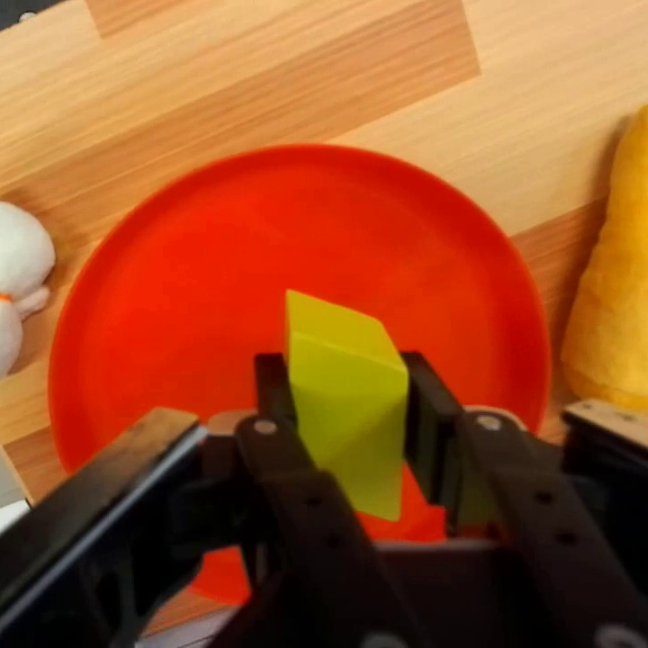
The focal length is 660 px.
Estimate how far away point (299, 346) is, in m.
0.154
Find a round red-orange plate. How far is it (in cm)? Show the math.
Position in the image: (199, 269)
Edges: (59, 319), (530, 277)
Apparent size = sqrt((530 - 59)^2 + (319 - 277)^2) = 473 px
Actual size: about 16.6 cm
Distance = focal length * actual size / apparent size = 660 * 16.6 / 473 = 23.2 cm
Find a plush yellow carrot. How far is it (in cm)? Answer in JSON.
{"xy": [634, 261], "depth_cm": 22.7}
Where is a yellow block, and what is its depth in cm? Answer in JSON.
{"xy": [346, 405], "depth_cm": 15.2}
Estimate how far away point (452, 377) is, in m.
0.260
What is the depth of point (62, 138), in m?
0.233
